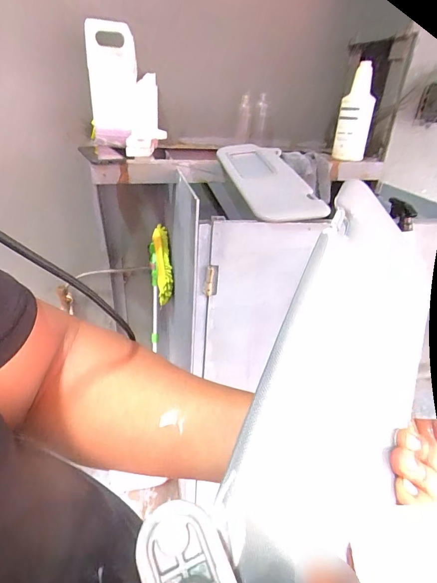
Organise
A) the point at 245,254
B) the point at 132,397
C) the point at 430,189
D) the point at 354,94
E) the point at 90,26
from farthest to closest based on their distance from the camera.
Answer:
1. the point at 430,189
2. the point at 354,94
3. the point at 90,26
4. the point at 245,254
5. the point at 132,397

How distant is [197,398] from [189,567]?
0.138 meters

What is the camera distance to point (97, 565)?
8.30 inches

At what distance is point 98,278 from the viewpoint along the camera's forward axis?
4.031 ft

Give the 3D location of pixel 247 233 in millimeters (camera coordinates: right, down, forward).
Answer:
(58, -115, 687)

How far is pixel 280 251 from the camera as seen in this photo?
710mm

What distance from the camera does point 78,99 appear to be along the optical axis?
0.959 metres

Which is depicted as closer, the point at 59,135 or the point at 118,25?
the point at 118,25

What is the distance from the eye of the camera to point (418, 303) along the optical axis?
15.76 inches

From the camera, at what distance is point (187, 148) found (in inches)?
42.69

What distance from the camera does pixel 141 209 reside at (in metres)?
1.235

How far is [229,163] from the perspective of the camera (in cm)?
87.2

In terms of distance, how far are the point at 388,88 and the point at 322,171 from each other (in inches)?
11.49

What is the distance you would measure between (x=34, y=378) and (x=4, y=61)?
985 millimetres

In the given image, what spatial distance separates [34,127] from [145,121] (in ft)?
1.021

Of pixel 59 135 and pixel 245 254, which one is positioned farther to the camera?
pixel 59 135

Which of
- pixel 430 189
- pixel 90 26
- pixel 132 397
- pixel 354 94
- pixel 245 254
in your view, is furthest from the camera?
pixel 430 189

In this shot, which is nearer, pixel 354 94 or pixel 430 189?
pixel 354 94

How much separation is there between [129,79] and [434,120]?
2.830ft

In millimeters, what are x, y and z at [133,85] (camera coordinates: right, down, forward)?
(-237, -577, 966)

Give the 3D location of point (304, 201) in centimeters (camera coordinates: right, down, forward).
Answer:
(18.8, -19.5, 75.3)

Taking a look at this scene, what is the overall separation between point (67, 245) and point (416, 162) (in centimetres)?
117.0

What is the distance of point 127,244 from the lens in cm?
133.6
